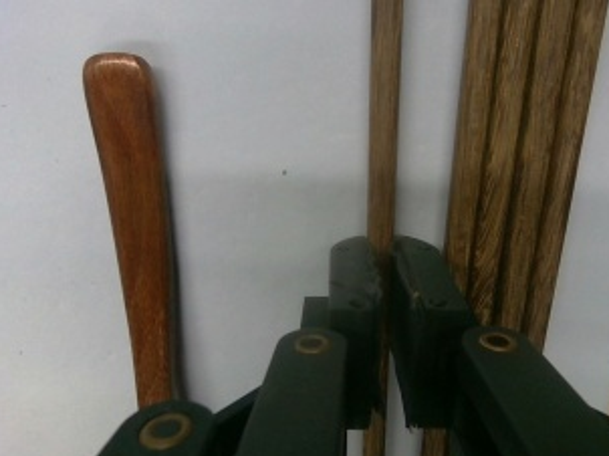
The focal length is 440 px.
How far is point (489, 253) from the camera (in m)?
0.101
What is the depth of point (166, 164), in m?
0.106
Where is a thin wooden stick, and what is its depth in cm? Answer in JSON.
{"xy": [115, 73], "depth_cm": 9.5}
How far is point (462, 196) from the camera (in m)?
0.100
